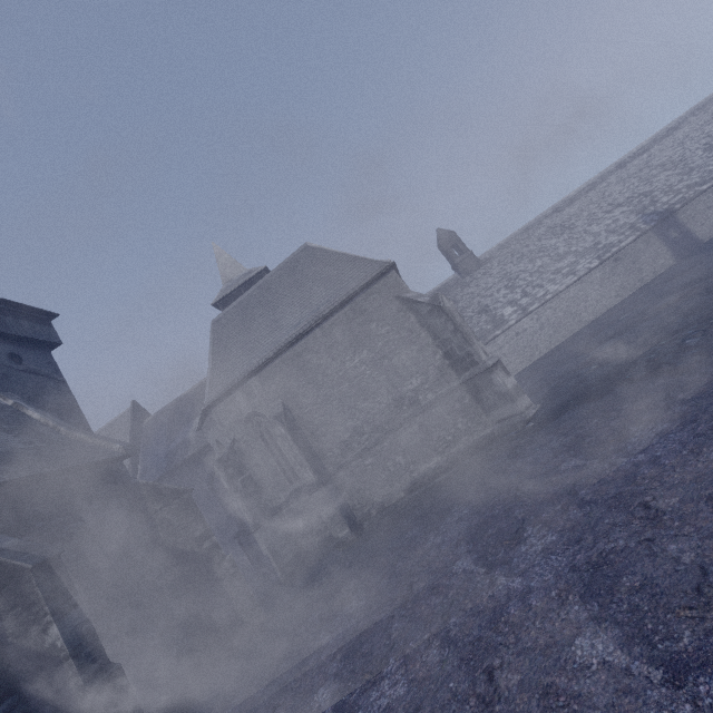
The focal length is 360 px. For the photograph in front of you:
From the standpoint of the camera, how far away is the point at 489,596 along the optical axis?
18.9ft

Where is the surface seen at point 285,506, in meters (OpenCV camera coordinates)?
(-2.90, 6.15, 14.63)

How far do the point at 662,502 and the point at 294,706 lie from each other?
7.03 m

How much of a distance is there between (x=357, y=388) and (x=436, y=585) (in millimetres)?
8014

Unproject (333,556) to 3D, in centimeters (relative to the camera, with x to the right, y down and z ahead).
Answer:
(-83, 725, 1292)

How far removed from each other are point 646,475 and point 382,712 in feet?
18.1

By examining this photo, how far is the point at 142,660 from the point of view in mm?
8695

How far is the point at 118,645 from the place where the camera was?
844 centimetres

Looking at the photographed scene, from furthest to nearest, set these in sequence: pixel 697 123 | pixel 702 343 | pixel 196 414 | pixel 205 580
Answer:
1. pixel 697 123
2. pixel 196 414
3. pixel 205 580
4. pixel 702 343

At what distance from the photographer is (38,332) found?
592 inches

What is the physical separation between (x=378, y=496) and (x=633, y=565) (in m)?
10.00

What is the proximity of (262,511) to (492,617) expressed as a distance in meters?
11.1

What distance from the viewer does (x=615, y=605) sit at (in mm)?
4227

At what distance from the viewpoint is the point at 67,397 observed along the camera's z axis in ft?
48.7

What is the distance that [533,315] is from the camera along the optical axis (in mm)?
24188

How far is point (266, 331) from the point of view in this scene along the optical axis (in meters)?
16.2

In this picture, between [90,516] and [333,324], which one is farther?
[333,324]

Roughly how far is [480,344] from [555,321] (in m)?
14.8

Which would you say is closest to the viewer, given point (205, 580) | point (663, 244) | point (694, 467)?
point (694, 467)

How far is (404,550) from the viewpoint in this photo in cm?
943

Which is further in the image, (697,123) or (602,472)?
(697,123)

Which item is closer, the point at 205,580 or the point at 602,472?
the point at 602,472

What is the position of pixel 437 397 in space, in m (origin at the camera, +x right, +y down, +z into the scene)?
(3.04, 1.53, 13.41)
